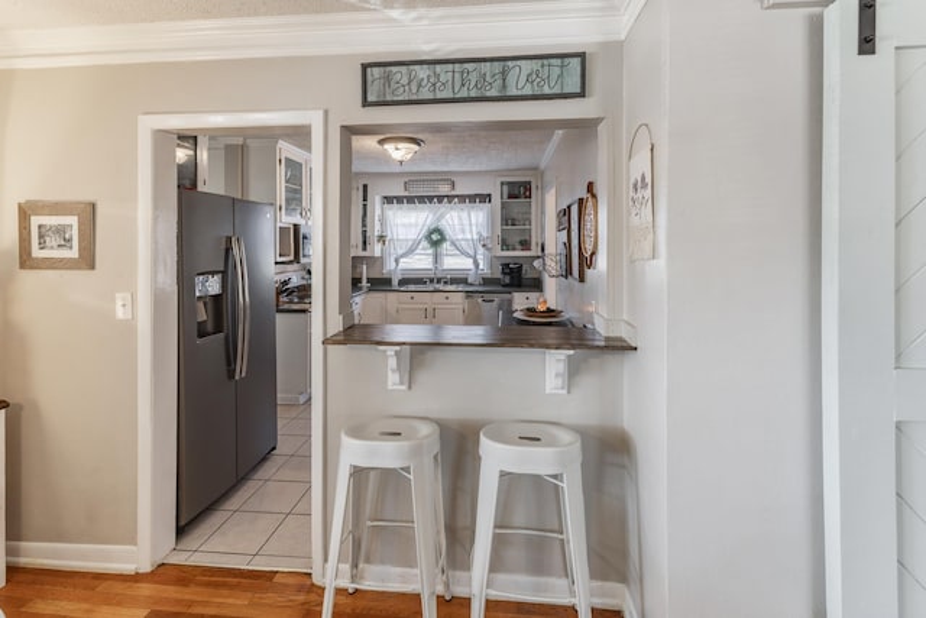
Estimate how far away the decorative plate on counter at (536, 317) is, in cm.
309.0
